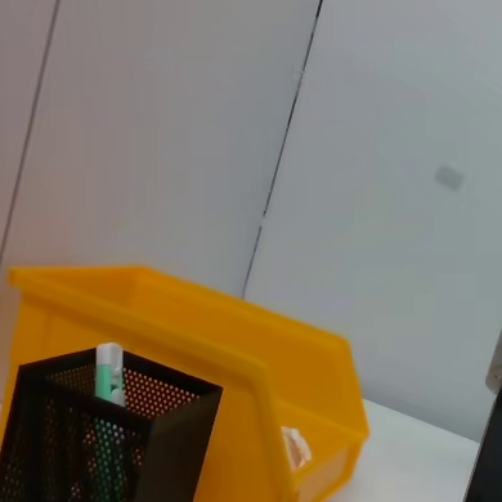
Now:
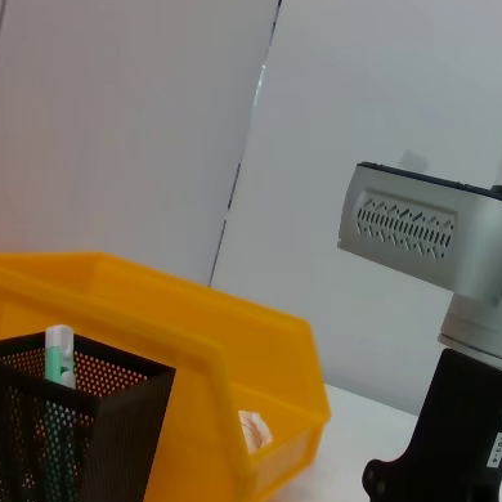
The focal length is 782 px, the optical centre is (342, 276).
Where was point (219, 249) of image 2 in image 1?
[253, 259]
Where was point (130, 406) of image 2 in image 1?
[181, 425]
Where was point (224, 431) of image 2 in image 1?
[268, 449]
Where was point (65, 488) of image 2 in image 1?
out of view
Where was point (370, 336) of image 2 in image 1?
[402, 350]
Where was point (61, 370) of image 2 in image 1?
[111, 387]
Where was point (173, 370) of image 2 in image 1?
[220, 388]
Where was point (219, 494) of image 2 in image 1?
out of view
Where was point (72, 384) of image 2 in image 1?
[122, 401]
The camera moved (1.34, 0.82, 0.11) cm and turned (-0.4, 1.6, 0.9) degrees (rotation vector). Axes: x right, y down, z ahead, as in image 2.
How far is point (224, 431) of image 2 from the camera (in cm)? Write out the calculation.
Match in image 1: (268, 449)
Lens distortion: small
Corrected for the turn = (268, 449) rotated by (0.4, -1.6, -0.9) degrees = (249, 445)
Disparity in x = 249 - 224 = 25 px
Pixels from centre = 249 - 342 = -93 px
Depth = (focal length * move right - pixels from centre * move ahead) / disparity = (782 * 1.34 - (-93) * 0.11) / 25 = (1047.88 - (-10.23)) / 25 = 1058.11 / 25 = 42.3 cm
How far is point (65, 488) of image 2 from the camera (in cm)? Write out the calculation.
Match in image 1: out of view, so can't triangulate
Depth ~ 34.4 cm
